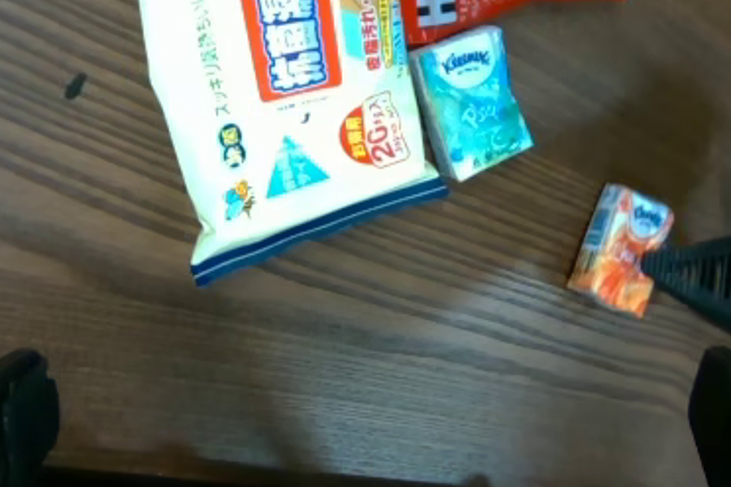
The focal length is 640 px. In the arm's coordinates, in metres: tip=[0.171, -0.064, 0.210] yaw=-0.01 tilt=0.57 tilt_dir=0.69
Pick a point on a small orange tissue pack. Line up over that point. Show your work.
Small orange tissue pack: at (633, 220)
Spot straight below the gripper: (158, 183)
Gap right in the image ~ 0.290 m
Gap up in the image ~ -0.038 m
Image right, in the arm's axes = (cos(yaw), sin(yaw)) = (cos(-0.01), sin(-0.01)) = (1.000, -0.010)
Image up, in the arm's axes = (-sin(yaw), cos(yaw)) = (0.010, 1.000)
Move = gap right * image right + gap up * image up = 0.290 * (1.000, -0.010) + (-0.038) * (0.010, 1.000) = (0.290, -0.041) m
Goal = tip + move = (0.171, -0.064) + (0.290, -0.041) = (0.461, -0.105) m
Length of the move = sqrt(0.290**2 + (-0.041)**2) = 0.293 m
Lined up before the move (within 0.02 m)? 0.293 >= 0.02, so no
